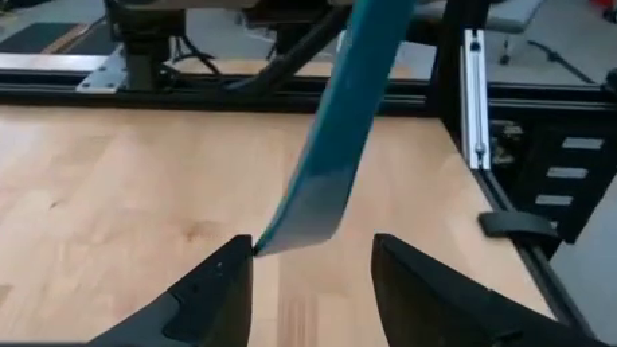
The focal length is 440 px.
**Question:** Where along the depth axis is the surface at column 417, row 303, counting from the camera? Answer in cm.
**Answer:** 7.9 centimetres

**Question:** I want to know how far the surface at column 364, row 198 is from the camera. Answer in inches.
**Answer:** 15.7 inches

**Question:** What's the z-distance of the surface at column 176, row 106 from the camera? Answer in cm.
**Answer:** 51.8 centimetres

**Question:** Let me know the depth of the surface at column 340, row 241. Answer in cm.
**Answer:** 34.8 centimetres

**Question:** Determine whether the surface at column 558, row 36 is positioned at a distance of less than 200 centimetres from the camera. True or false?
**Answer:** false

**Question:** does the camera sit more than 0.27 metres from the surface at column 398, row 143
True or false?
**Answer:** true

